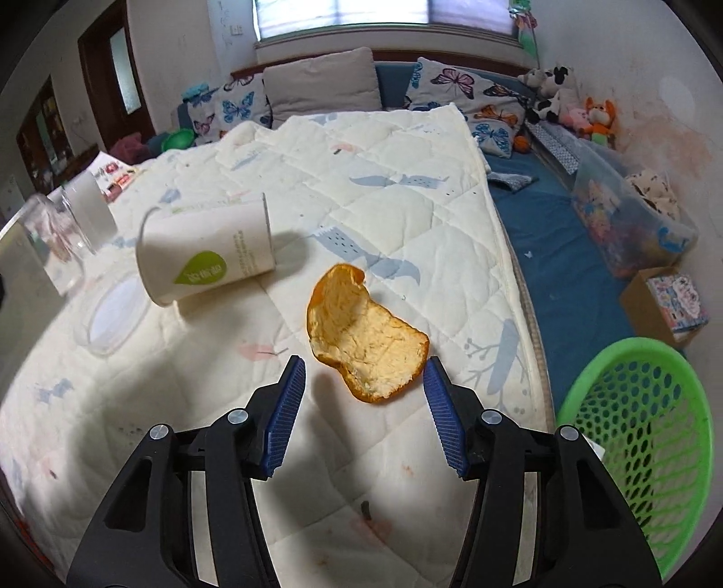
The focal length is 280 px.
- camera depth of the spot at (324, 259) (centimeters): 18.9
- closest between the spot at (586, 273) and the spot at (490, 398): spot at (490, 398)
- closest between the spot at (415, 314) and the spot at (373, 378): spot at (373, 378)
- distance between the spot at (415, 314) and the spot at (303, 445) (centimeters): 9.2
